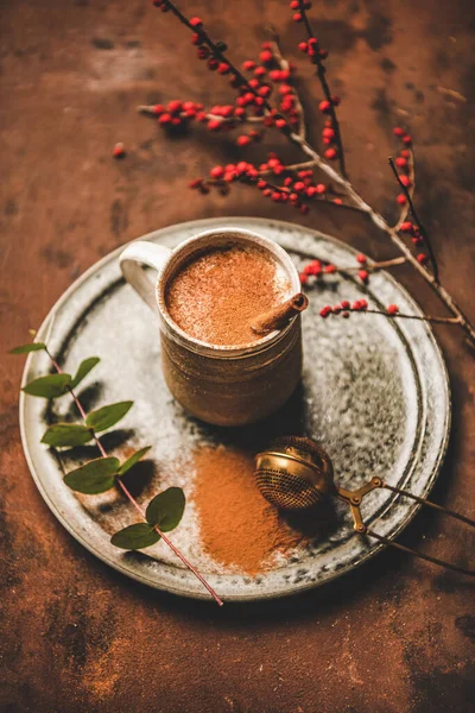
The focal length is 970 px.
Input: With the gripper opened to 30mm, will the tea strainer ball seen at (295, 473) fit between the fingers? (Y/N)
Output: N.
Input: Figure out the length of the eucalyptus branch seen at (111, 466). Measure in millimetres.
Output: About 192mm.
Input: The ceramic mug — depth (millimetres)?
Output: About 528mm.
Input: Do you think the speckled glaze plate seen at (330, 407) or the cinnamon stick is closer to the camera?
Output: The cinnamon stick.
